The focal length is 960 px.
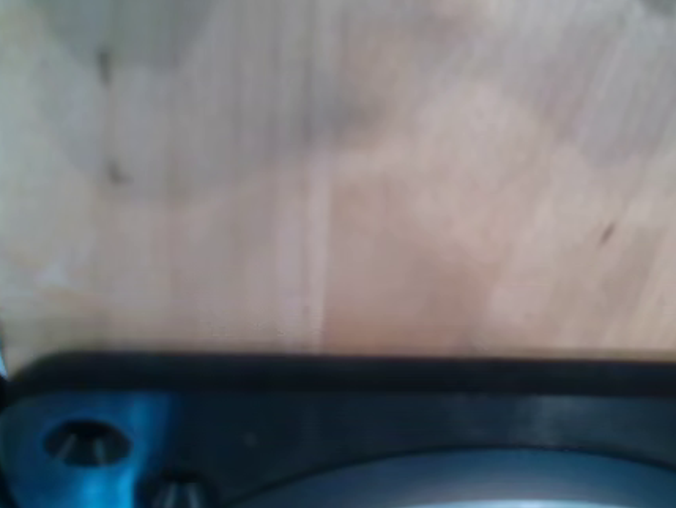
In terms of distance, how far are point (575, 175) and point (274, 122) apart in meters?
0.04

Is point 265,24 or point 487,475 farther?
point 487,475

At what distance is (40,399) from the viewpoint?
131 mm

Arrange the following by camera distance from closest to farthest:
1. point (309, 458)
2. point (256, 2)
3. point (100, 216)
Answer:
point (256, 2) → point (100, 216) → point (309, 458)

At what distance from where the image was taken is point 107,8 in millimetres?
96

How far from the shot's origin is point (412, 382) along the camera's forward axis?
13.6 cm

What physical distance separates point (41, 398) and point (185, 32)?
2.30 inches

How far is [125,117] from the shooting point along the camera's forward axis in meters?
0.10

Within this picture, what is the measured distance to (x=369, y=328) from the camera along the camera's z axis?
131 mm

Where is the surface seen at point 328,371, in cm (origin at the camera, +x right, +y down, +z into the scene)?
(-0.1, 1.7, 13.6)

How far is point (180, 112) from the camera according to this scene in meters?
0.10

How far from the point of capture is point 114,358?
0.439ft

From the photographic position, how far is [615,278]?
4.95 inches

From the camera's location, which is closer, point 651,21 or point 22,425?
point 651,21

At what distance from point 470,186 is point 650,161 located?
0.02 meters

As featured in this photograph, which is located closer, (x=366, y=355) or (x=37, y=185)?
(x=37, y=185)

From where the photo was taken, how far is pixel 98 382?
13.2 cm

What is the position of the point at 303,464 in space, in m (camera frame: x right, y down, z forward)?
(-0.005, 0.031, 0.141)

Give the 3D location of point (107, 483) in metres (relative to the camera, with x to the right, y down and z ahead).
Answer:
(-0.034, 0.034, 0.145)

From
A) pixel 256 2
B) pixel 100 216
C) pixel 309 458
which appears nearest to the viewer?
pixel 256 2

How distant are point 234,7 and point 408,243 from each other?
0.127ft

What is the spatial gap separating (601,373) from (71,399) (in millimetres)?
74
